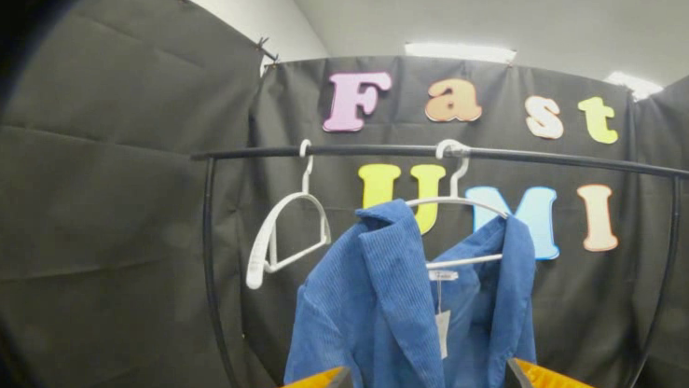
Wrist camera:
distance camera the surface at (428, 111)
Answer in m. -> ~1.173 m.
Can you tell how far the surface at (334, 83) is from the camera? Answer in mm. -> ~1330 mm.
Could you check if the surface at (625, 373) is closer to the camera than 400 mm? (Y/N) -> N.
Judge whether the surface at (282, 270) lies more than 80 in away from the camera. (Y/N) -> N.
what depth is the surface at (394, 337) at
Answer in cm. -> ~29.0 cm.
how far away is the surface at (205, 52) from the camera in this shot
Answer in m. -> ~1.099 m.
